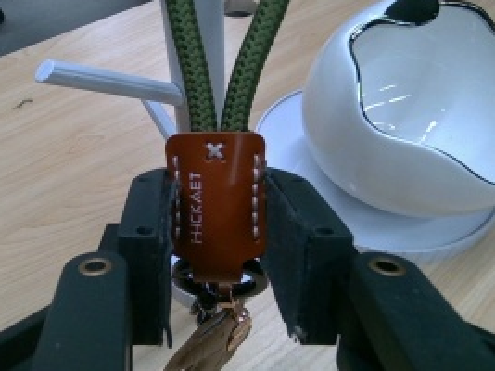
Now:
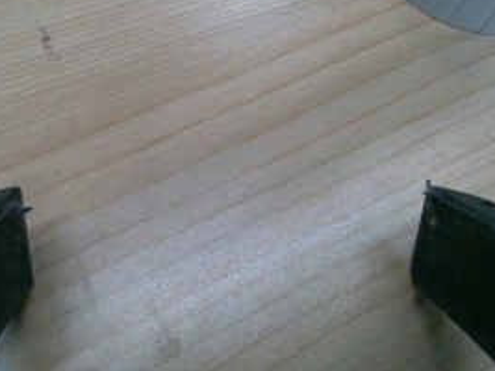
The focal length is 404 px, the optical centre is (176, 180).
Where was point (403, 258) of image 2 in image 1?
out of view
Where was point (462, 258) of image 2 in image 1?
on the gripper
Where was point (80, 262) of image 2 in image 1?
out of view
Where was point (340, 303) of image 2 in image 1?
out of view
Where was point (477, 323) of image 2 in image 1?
on the gripper
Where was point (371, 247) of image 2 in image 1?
out of view
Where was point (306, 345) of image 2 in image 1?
out of view
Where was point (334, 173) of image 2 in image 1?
out of view
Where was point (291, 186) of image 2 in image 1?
out of view
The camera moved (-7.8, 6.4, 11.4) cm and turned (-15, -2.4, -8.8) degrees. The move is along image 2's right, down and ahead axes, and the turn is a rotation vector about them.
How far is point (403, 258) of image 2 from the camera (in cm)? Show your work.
Same point in image 1: out of view, so can't triangulate
Depth by eye ~ 9.8 cm
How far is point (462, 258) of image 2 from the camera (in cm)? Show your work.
Same point in image 1: it moves with the camera, so can't triangulate
Depth by eye ~ 7.4 cm
